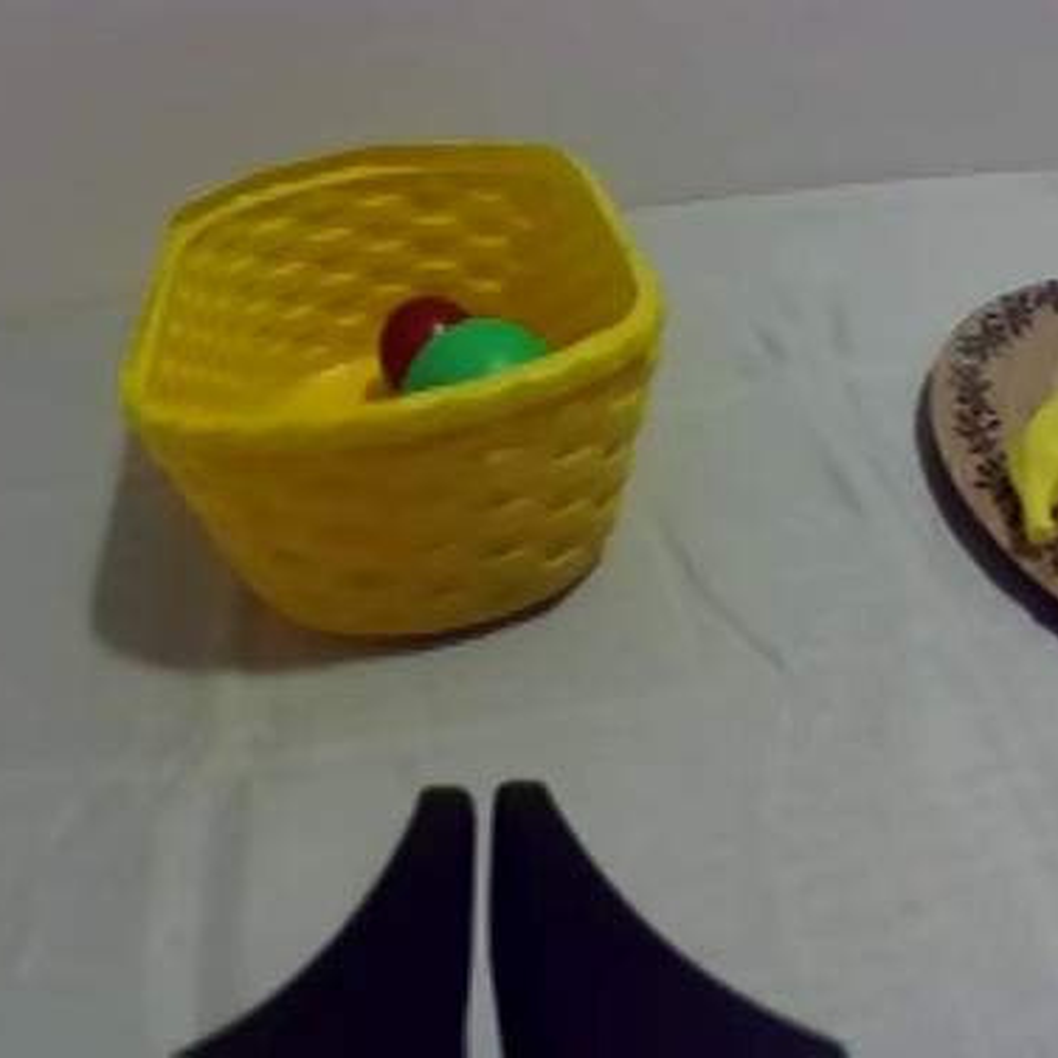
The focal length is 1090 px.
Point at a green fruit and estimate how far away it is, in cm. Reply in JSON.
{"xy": [485, 336], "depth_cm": 43.2}
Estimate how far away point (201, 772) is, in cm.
36.4
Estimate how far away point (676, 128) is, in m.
0.633
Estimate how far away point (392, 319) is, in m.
0.495
